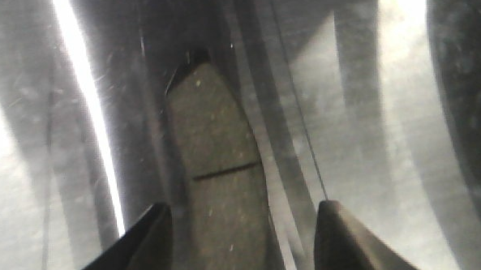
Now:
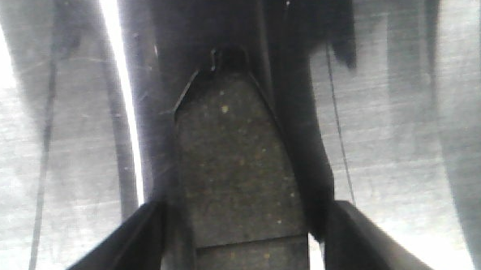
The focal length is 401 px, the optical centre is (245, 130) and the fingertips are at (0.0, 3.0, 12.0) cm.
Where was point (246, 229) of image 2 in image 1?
[220, 162]
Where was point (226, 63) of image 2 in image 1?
[197, 58]
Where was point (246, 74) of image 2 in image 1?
[210, 61]
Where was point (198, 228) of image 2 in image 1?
[188, 164]
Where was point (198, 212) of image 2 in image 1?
[187, 153]
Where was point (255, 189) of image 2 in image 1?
[223, 134]
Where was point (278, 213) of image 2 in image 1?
[240, 149]
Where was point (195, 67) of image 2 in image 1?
[176, 64]
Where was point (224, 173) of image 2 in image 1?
[202, 125]
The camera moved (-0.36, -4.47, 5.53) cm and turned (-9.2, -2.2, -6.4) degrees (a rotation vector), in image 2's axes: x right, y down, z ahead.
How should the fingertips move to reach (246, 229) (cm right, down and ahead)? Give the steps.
Match in image 1: (220, 162)
Lens distortion: small
Corrected for the turn = (220, 162) rotated by (9.2, 2.2, 6.4) degrees = (236, 95)
Shift in y = 95 - 229 = -134 px
Pixels from centre = 95 - 130 = -35 px
Depth = (focal length * move down - pixels from centre * move ahead) / shift = (401 * (-4.47) - (-35) * 5.53) / (-134) = (-1792.47 - (-193.55)) / (-134) = -1598.92 / (-134) = 11.9 cm
Right of the camera = (x - centre x) * depth / focal length = (246 - 245) * 11.9 / 401 = 0.0 cm
Down from the camera = (y - centre y) * depth / focal length = (229 - 130) * 11.9 / 401 = 2.9 cm
Offset = (right, down, depth) - fingertips = (0.0, 2.9, 11.9) - (0.0, 3.0, 12.0) = (0.0, -0.1, -0.1) cm
Between the fingers? yes
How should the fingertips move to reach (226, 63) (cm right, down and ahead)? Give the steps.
Match in image 1: (197, 58)
Lens distortion: small
Corrected for the turn = (197, 58) rotated by (9.2, 2.2, 6.4) degrees = (223, -15)
Shift in y = -15 - 63 = -78 px
Pixels from centre = -15 - 130 = -145 px
Depth = (focal length * move down - pixels from centre * move ahead) / shift = (401 * (-4.47) - (-145) * 5.53) / (-78) = (-1792.47 - (-801.85)) / (-78) = -990.62 / (-78) = 12.7 cm
Right of the camera = (x - centre x) * depth / focal length = (226 - 245) * 12.7 / 401 = -0.6 cm
Down from the camera = (y - centre y) * depth / focal length = (63 - 130) * 12.7 / 401 = -2.1 cm
Offset = (right, down, depth) - fingertips = (-0.6, -2.1, 12.7) - (0.0, 3.0, 12.0) = (-0.6, -5.1, 0.7) cm
Between the fingers? no
